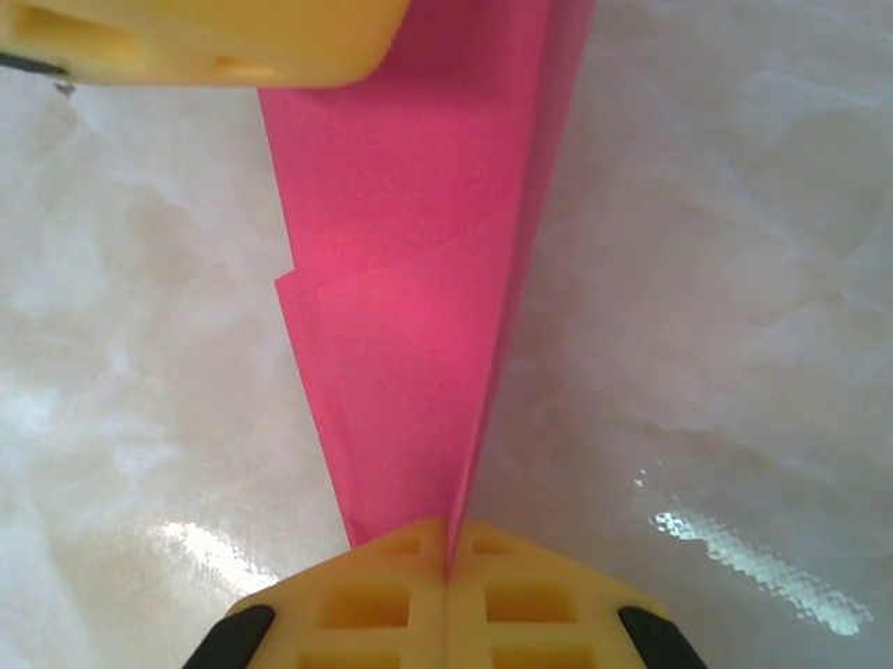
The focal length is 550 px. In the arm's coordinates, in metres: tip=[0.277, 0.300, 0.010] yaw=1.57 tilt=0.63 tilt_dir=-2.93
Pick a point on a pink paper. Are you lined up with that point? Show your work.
Pink paper: pixel (413, 170)
Spot straight below the gripper: (452, 545)
Gap right in the image ≈ -0.007 m
Gap up in the image ≈ 0.068 m
Image right, in the arm's axes = (cos(yaw), sin(yaw)) = (cos(1.57), sin(1.57)) = (0.001, 1.000)
Image up, in the arm's axes = (-sin(yaw), cos(yaw)) = (-1.000, 0.001)
Move = gap right × image right + gap up × image up = -0.007 × (0.001, 1.000) + 0.068 × (-1.000, 0.001) = (-0.068, -0.007) m
New position = tip + move = (0.277, 0.300) + (-0.068, -0.007) = (0.209, 0.293) m
Length of the move = √((-0.068)² + (-0.007)²) = 0.068 m
Lined up (within 0.02 m)? 0.068 ≥ 0.02, so no
